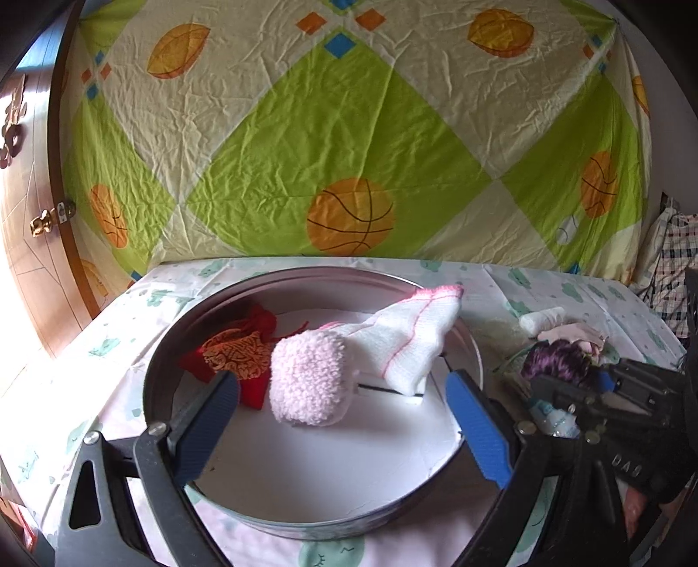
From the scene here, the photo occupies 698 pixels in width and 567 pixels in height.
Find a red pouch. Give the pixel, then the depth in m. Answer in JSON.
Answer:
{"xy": [233, 353], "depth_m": 0.218}

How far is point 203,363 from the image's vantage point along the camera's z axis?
0.20m

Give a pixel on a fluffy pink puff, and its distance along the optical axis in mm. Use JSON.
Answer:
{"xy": [307, 379], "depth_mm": 178}

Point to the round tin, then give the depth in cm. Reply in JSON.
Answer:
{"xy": [244, 290], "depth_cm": 28.9}

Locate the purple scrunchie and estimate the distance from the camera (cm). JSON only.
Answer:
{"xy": [556, 362], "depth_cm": 12.3}

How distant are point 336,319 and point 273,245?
230mm

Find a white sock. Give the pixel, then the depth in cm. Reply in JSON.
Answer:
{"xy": [403, 338], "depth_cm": 19.8}

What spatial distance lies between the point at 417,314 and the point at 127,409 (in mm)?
307

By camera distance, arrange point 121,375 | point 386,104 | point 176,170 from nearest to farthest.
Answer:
point 121,375, point 386,104, point 176,170

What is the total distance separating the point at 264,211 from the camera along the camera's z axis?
16.77 inches

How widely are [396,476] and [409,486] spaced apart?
1.3 cm

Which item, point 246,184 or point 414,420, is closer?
point 414,420

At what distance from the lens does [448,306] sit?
0.20 metres

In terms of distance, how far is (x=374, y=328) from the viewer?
8.54 inches

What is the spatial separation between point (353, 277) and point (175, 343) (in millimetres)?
205

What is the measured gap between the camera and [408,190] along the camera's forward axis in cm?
39.4

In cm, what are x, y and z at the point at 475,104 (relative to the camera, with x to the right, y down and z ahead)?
(21.1, -30.4, 29.6)

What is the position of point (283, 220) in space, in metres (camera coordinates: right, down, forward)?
(-0.099, -0.133, 0.436)

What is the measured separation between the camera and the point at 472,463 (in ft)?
0.53

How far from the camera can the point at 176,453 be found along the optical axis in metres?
0.06

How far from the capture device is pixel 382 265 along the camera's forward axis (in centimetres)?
46.0

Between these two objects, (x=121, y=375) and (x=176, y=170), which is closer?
(x=121, y=375)
